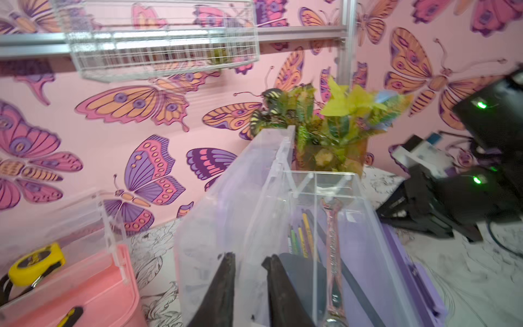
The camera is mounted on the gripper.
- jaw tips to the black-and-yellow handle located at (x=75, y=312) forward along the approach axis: 3.7 in
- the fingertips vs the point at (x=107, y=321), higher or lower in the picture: higher
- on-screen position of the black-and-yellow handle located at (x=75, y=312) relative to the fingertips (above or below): below
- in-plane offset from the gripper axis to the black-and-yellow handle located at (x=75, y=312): left: 11.2 in, then down: 9.8 in
